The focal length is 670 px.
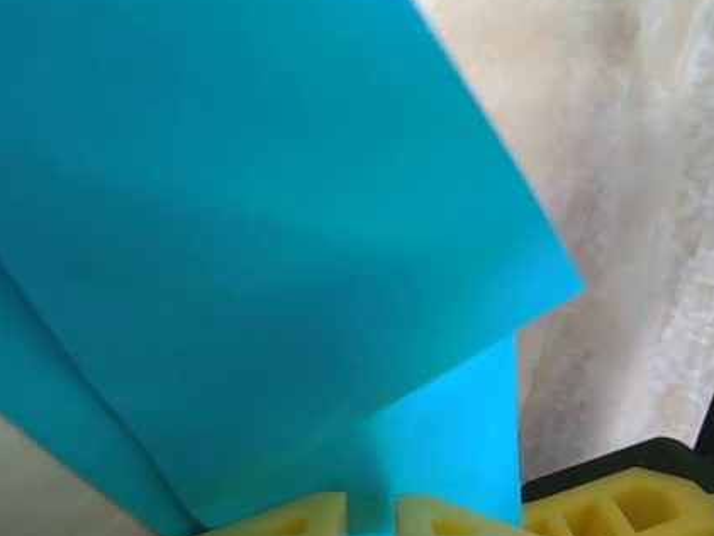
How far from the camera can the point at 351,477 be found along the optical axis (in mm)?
89

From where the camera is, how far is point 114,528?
0.233 feet

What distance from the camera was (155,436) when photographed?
71 millimetres

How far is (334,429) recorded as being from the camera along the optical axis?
87mm

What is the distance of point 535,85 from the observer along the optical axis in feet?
0.41

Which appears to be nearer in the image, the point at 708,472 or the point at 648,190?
the point at 708,472

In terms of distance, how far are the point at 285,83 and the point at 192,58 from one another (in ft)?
0.04

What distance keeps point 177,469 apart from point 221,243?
0.03 meters

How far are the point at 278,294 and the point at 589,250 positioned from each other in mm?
108

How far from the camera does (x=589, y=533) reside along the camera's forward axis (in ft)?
0.38

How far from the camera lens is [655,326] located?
22.5 centimetres

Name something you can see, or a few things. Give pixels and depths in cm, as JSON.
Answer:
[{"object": "paper", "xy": [207, 173], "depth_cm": 6.7}]

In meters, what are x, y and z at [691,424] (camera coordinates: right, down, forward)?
(0.156, 0.073, 0.307)

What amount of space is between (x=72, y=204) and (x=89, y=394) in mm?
19

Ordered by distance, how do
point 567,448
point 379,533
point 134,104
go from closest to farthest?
point 134,104, point 379,533, point 567,448

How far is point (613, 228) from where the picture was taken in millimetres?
172

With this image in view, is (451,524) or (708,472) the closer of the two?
(451,524)

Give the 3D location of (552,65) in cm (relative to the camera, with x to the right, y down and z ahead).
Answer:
(3.8, -3.9, 12.8)
